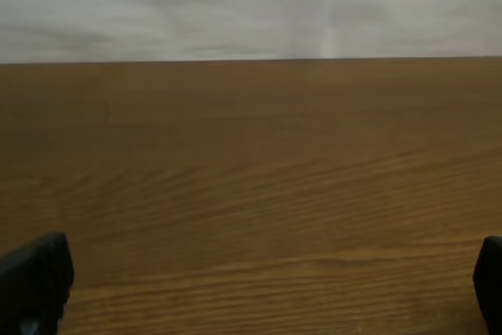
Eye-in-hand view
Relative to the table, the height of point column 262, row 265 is 0.0 in.
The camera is 10.1 in above the table.
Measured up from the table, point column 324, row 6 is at 3.4 in.
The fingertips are 7.0 in off the table.
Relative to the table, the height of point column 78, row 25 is 2.0 in.
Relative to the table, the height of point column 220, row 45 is 0.8 in.
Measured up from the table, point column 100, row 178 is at 0.0 in.
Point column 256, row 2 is 3.5 in above the table.
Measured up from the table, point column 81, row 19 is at 2.4 in.
